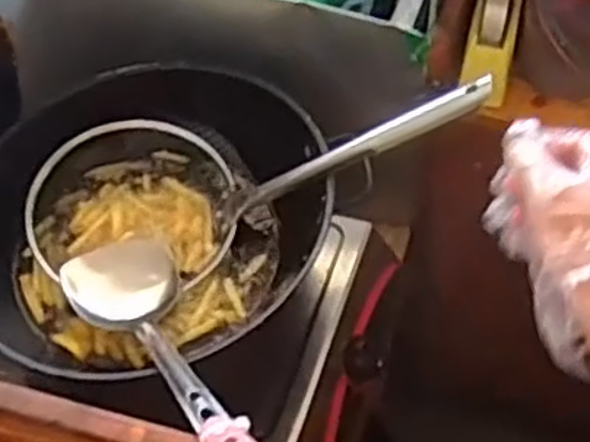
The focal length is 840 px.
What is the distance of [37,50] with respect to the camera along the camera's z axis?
892 millimetres

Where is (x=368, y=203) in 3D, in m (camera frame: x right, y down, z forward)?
(0.092, -0.022, 1.042)

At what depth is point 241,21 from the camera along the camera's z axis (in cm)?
84.0

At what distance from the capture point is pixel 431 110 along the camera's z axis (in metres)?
0.675

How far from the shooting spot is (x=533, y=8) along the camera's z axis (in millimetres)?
939

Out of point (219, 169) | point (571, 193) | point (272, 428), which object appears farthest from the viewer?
point (219, 169)

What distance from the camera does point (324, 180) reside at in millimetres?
752

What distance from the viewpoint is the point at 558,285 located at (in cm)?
43.9

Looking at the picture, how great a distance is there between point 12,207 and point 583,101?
62.3cm

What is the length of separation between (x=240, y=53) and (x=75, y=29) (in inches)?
6.86

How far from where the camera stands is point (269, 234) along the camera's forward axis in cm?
81.7

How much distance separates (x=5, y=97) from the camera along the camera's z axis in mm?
857

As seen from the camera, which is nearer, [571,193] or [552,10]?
[571,193]

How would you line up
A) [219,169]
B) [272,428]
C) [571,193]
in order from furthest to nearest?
[219,169] → [272,428] → [571,193]

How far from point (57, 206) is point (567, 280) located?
1.829ft

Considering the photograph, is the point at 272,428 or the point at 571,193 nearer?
the point at 571,193

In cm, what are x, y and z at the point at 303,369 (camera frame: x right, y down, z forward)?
(0.8, 14.2, 80.3)

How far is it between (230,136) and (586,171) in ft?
1.510

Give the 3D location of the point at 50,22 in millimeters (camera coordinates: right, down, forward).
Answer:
(-241, -197, 883)

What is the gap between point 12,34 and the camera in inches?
33.14

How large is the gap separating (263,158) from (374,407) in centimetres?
69.0

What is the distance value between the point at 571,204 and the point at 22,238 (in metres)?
0.539
